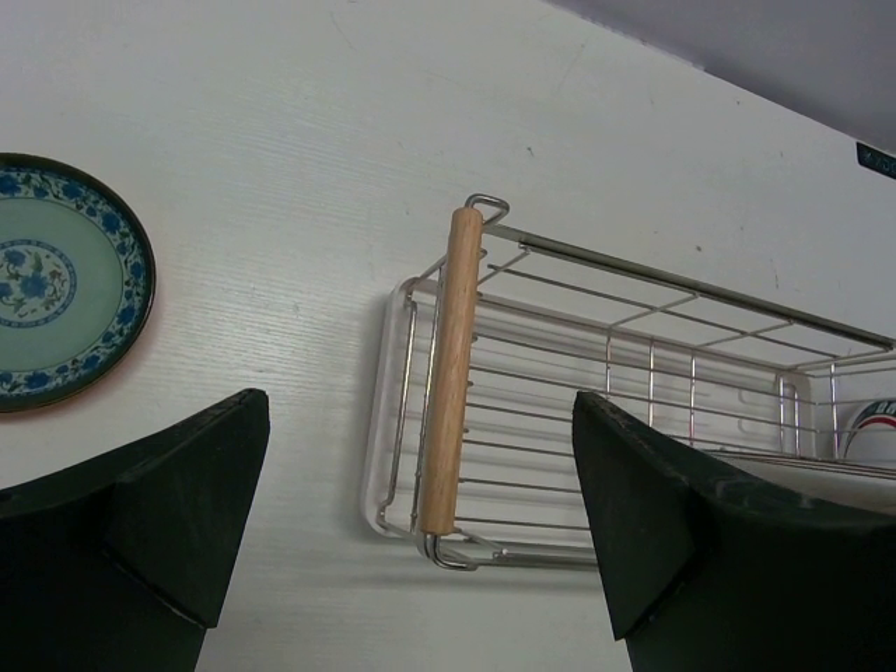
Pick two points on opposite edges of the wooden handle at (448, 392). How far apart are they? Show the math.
Physical span ≈ 14.3 cm
Edge pixels: (435, 534), (467, 208)
Span in the image = √((467 - 435)² + (534 - 208)²) = 328 px
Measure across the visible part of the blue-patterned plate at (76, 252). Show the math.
Physical span ≈ 13.4 cm
Edge pixels: (77, 170), (77, 391)
Span in the image = 391 - 170 = 221 px
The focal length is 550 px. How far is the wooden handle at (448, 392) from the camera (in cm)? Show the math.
Depth = focal length × physical span / span in the image = 550 × 14.3 / 328 = 24.0 cm
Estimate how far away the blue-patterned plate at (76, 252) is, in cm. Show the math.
Depth = focal length × physical span / span in the image = 550 × 13.4 / 221 = 33.3 cm
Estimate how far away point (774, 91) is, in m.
0.66
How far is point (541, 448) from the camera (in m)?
0.44
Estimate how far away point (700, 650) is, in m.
0.08
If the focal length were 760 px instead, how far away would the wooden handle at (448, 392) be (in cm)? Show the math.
Depth = focal length × physical span / span in the image = 760 × 14.3 / 328 = 33.1 cm
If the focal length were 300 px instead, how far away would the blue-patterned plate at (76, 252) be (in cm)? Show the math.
Depth = focal length × physical span / span in the image = 300 × 13.4 / 221 = 18.2 cm
